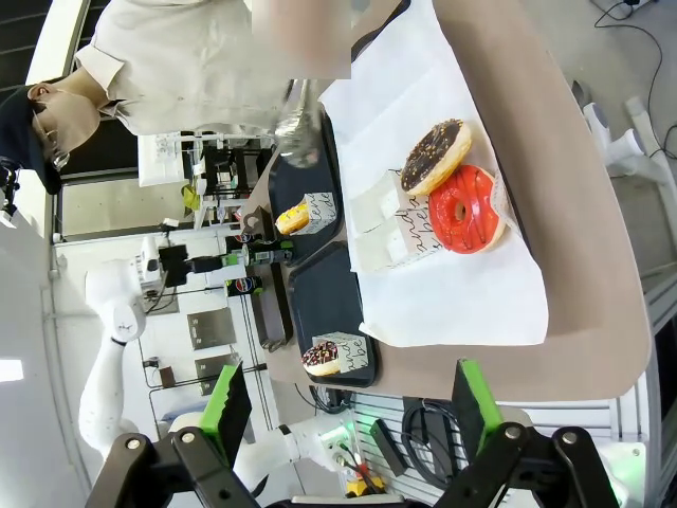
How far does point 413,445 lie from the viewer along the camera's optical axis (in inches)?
31.29

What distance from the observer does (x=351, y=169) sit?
0.572 metres

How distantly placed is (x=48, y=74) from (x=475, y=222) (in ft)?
15.483

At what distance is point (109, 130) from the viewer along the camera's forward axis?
13.191 feet

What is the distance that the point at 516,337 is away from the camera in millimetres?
338

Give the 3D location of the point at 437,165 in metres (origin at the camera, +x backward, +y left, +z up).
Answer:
(-0.354, -0.095, 0.093)

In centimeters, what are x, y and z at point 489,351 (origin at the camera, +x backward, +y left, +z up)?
(-41.1, -17.3, -10.4)

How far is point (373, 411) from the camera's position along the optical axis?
37.83 inches

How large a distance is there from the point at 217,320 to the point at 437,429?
13.163 ft

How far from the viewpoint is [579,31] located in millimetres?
1016

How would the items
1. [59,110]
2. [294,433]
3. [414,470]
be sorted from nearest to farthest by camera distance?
[59,110] → [414,470] → [294,433]

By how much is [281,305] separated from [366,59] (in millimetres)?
658

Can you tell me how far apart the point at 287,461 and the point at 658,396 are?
95.7cm

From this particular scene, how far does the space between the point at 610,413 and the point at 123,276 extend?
88.4cm

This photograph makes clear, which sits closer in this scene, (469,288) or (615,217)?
(615,217)

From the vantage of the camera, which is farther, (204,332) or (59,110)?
(204,332)

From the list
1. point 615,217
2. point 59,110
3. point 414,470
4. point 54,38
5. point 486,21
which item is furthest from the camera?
point 54,38

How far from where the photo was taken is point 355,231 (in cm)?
56.5

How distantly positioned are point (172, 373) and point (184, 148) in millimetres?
2521

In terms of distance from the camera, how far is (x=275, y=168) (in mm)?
923

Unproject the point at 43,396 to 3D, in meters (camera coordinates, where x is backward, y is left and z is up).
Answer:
(-3.040, 3.157, -1.440)

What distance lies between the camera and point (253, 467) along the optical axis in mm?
913

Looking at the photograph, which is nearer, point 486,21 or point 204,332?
point 486,21
